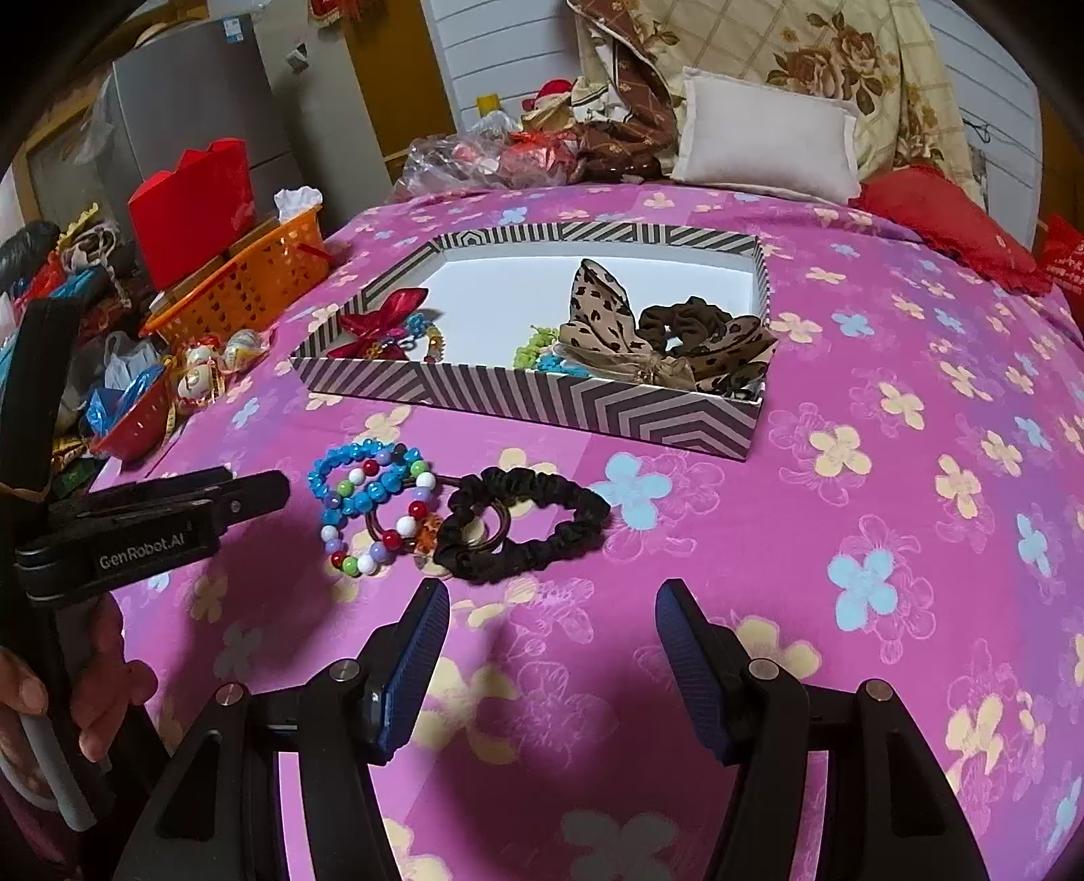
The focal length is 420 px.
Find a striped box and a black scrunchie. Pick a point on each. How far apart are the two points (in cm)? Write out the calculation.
Striped box: at (690, 420), depth: about 17.7 cm
Black scrunchie: at (574, 537), depth: about 16.0 cm
Gap across the image: about 7.2 cm
Depth gap = 17.7 - 16.0 = 1.7 cm
Total distance = sqrt(gap across the image^2 + depth gap^2) = sqrt(7.2^2 + 1.7^2) = 7.4 cm
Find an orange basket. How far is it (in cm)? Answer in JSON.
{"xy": [272, 273], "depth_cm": 44.6}
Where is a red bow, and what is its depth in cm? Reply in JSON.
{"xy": [370, 325], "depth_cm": 30.4}
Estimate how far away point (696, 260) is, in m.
0.310
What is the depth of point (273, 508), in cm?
16.2
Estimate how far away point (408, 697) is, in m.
0.078
